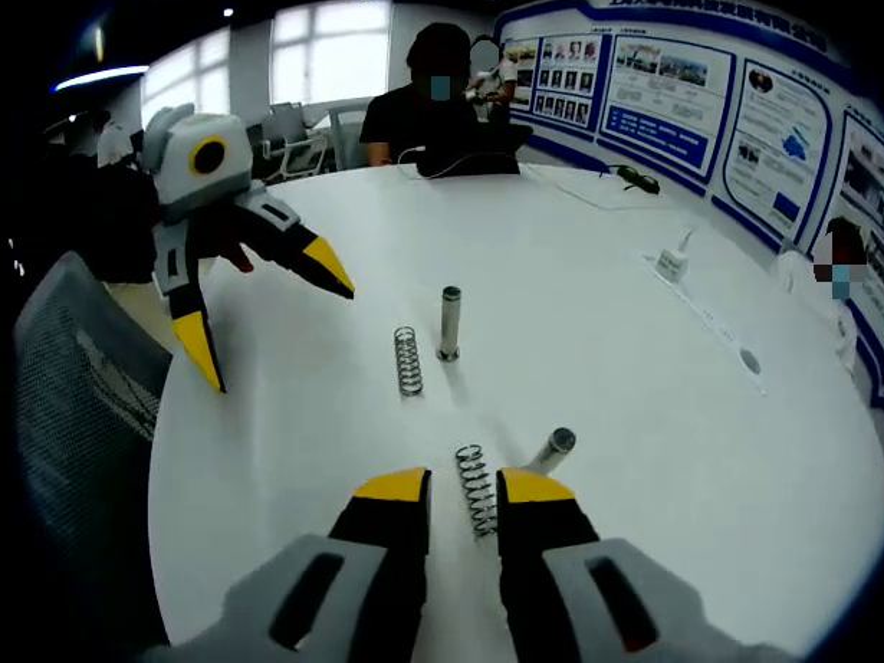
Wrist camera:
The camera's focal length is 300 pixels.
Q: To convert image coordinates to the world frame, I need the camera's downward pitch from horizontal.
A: About 45°.
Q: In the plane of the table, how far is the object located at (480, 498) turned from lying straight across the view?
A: About 81°.
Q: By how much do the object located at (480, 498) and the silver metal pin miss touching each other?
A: About 66 mm.
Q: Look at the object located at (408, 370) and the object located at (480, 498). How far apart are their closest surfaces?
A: About 47 mm.
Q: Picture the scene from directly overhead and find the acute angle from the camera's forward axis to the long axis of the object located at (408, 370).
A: About 12°.
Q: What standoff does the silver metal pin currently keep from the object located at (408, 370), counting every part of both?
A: About 15 mm.
